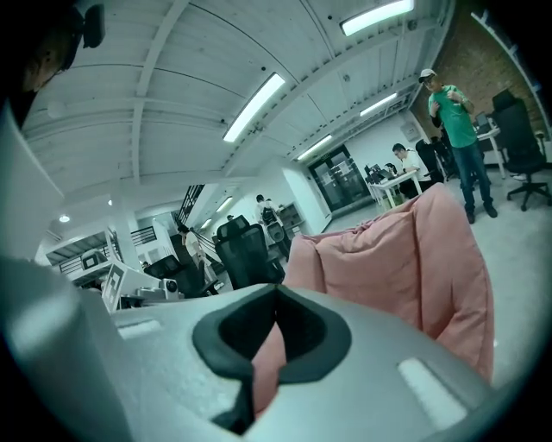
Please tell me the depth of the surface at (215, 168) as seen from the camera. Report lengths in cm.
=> 297.4 centimetres
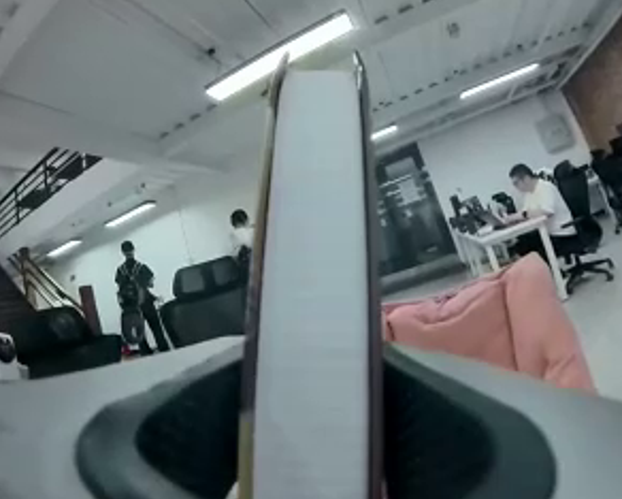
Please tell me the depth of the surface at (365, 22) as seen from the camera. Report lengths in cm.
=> 238.2 centimetres
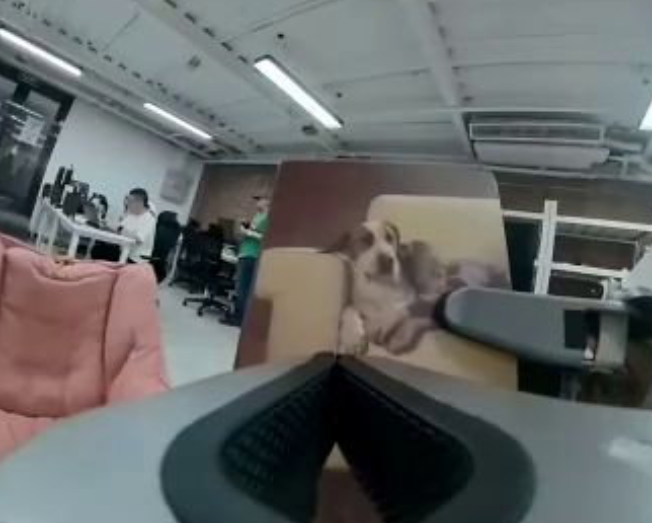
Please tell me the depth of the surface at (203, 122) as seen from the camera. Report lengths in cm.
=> 455.3 centimetres
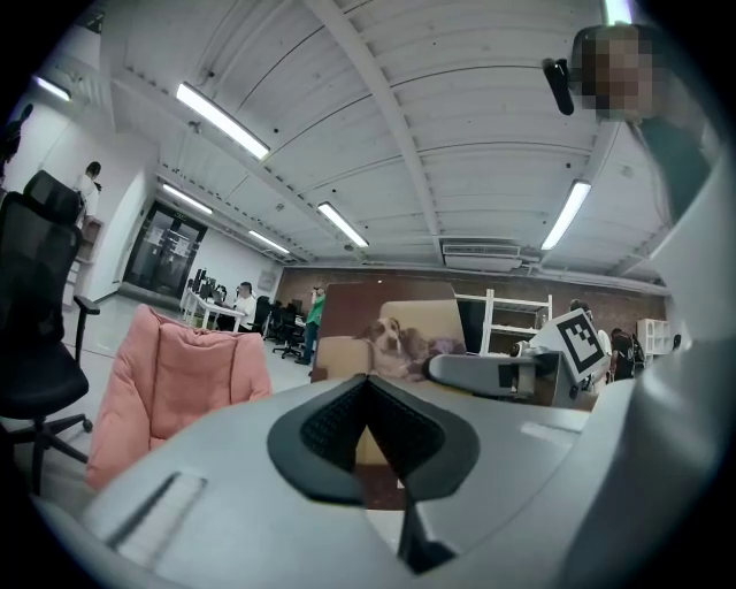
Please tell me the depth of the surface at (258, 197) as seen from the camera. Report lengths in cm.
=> 285.4 centimetres
